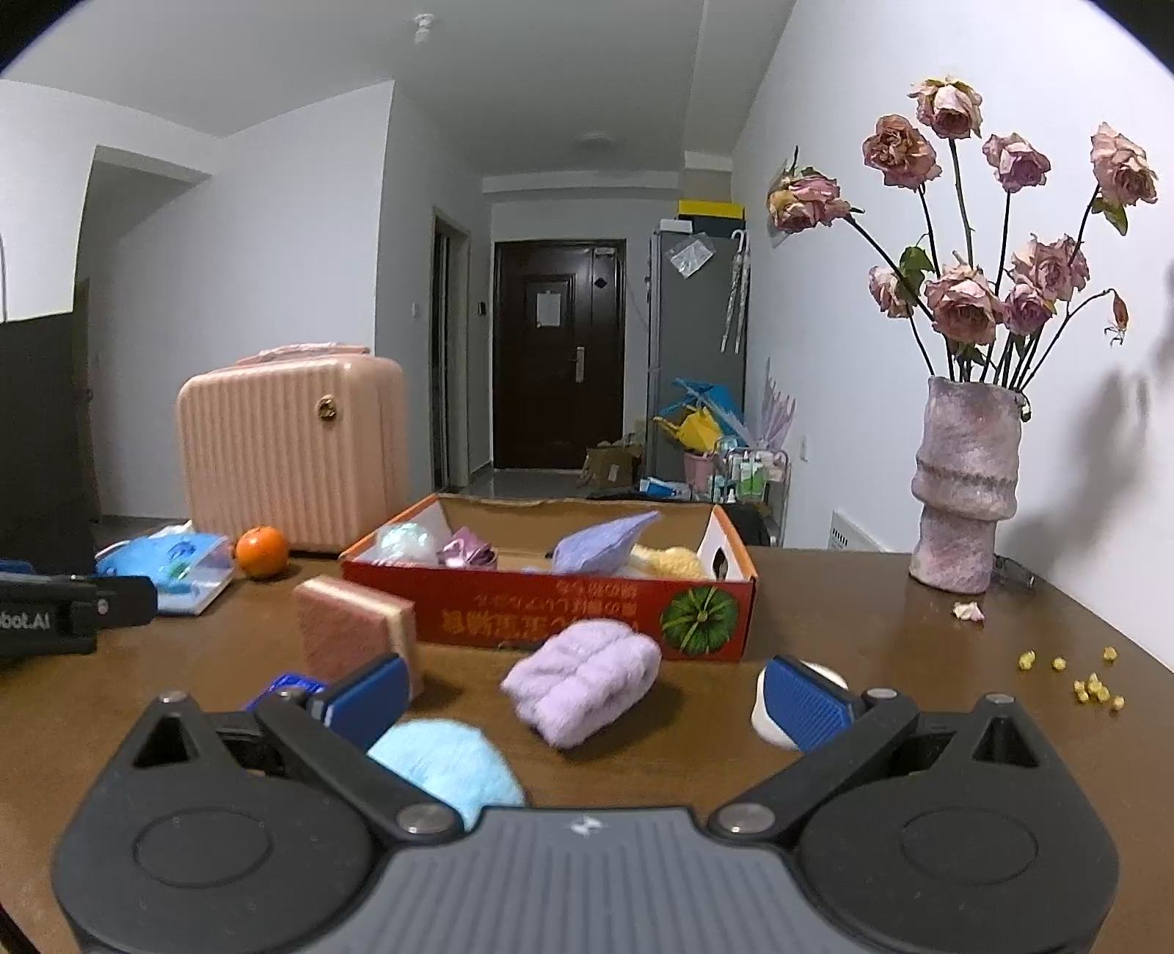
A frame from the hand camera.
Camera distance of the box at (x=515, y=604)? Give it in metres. 0.404m.
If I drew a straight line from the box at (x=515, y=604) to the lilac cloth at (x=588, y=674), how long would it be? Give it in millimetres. 113mm.
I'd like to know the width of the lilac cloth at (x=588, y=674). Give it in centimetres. 6.3cm.
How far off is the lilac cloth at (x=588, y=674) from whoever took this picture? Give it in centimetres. 30.9cm.
